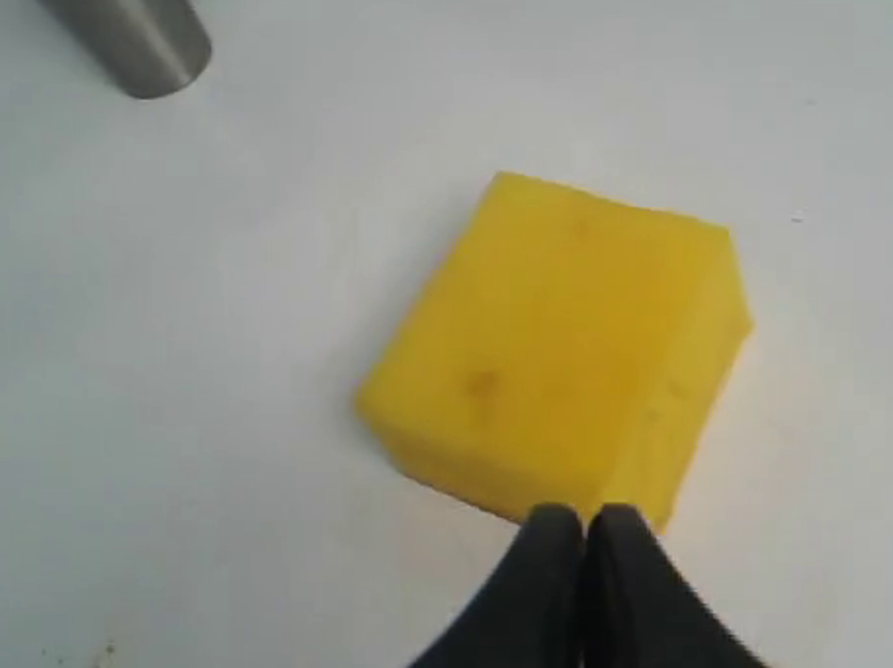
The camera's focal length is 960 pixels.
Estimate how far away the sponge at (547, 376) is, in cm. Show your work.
Real size ≈ 12.6 cm
Endpoints: (490, 511), (622, 204)
Apparent size = √((622 - 490)² + (511 - 204)²) = 334 px
Depth = focal length · real size / apparent size = 960 · 12.6 / 334 = 36.2 cm
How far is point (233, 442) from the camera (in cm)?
42.1
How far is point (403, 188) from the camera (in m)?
0.483
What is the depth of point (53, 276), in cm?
49.6
